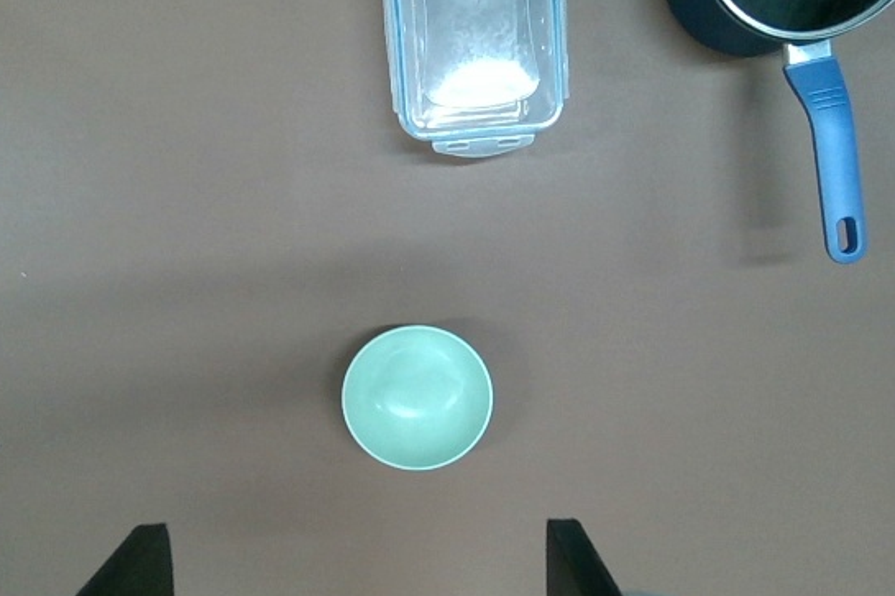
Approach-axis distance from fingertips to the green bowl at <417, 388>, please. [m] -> 0.432 metres
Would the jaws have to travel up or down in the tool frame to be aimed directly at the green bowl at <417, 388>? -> Down
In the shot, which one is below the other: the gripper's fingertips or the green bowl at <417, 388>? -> The gripper's fingertips
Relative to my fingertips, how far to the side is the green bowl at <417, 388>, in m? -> Right: 0.030 metres
